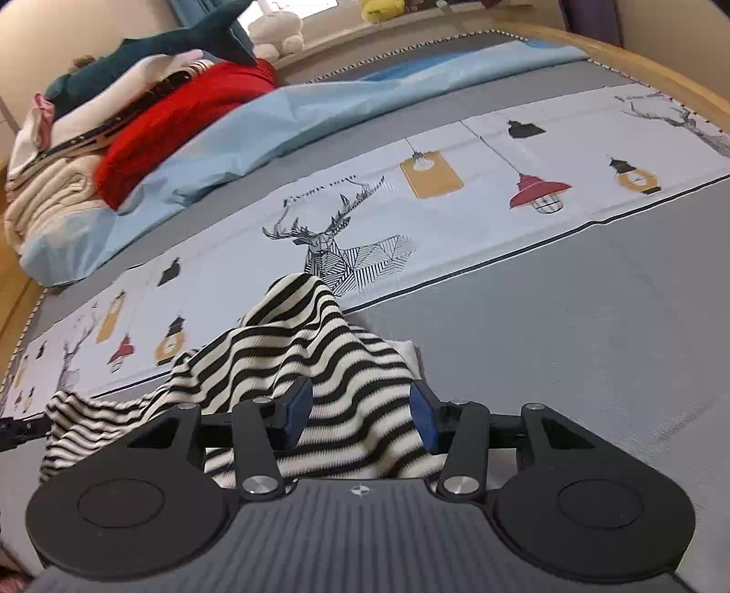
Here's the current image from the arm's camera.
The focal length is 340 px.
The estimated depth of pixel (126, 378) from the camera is 39.9 cm.
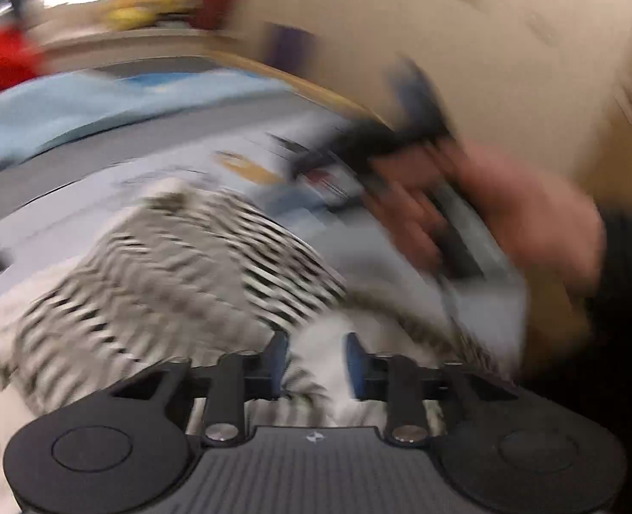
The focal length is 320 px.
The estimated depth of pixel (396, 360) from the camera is 9.9 cm.
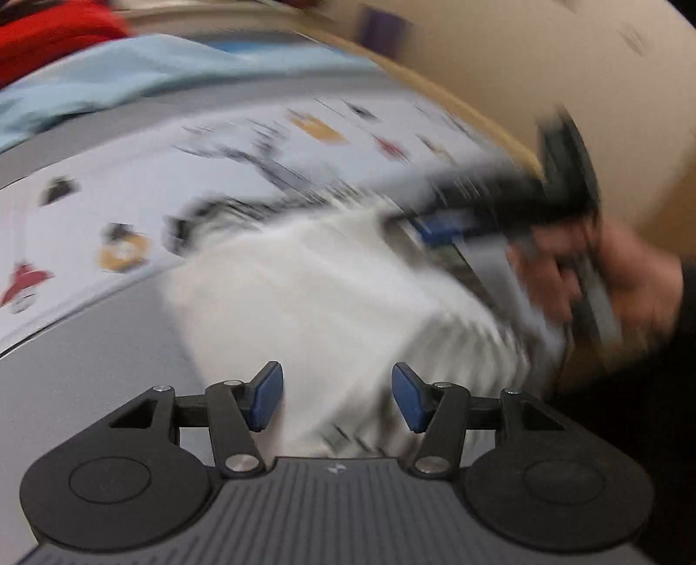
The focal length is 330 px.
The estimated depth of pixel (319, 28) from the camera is 116.1 cm.
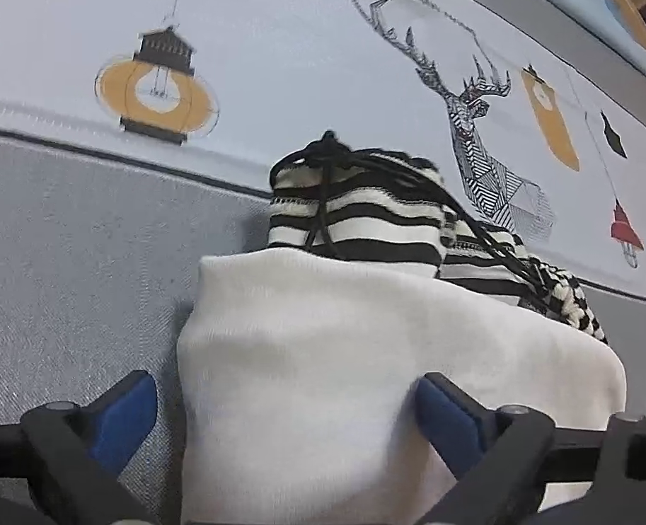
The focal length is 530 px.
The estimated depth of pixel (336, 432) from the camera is 15.3 cm.
